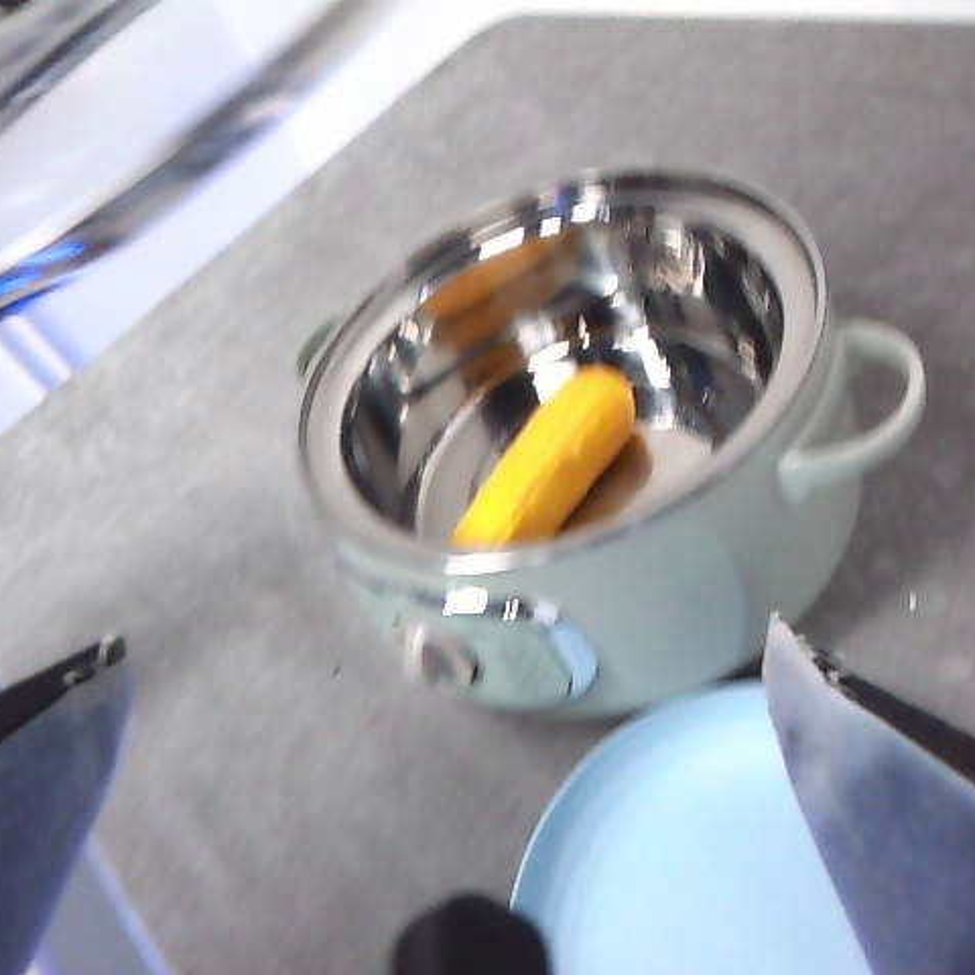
What lateral correction lines the TCP up with the corn? Measure in cm. Round it. Number only. Count right as positive. -> 4
From the tips of the fingers, how far forward along the approach axis is the corn? Measure in cm. Round it. Number only. -> 29
